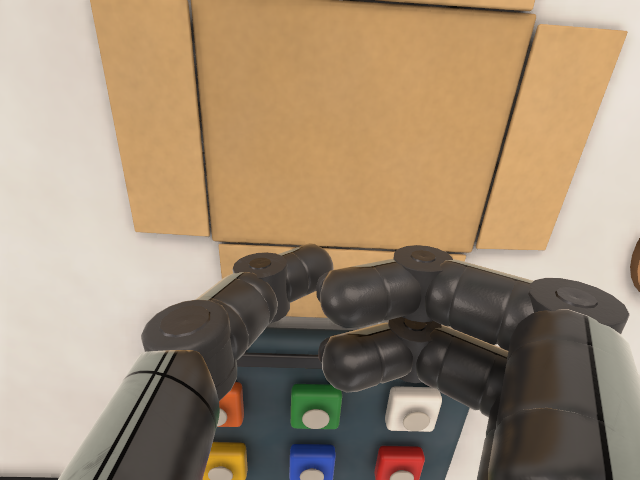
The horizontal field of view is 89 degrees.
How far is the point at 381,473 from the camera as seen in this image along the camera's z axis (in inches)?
10.76

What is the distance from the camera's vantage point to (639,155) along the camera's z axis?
0.665ft

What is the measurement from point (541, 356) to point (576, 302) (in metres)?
0.02

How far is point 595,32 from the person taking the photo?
17.0cm

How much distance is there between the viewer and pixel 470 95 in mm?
184

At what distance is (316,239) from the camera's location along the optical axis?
0.22m

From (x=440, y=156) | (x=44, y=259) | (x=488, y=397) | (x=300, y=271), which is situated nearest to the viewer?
(x=488, y=397)

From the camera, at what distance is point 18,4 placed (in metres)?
0.17

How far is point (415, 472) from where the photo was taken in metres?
0.27

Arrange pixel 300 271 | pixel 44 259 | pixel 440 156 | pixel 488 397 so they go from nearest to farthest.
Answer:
pixel 488 397 → pixel 300 271 → pixel 440 156 → pixel 44 259

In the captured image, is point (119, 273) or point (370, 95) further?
point (119, 273)

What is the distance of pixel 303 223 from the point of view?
0.21m

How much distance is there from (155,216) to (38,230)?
0.09 metres

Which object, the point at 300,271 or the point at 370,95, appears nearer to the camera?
the point at 300,271

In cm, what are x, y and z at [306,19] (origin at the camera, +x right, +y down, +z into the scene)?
(-0.7, -11.5, 16.8)

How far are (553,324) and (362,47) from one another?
16.5 centimetres

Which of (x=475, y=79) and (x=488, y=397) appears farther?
(x=475, y=79)

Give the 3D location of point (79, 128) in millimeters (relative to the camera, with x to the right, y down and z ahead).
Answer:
(-143, -66, 192)

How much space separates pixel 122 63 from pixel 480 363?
0.704 feet

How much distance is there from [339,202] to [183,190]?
3.87 inches

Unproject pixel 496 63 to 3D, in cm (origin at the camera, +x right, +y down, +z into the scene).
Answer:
(9.7, -9.7, 17.7)

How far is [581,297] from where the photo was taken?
69 millimetres

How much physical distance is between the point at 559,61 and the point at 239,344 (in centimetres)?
21.5
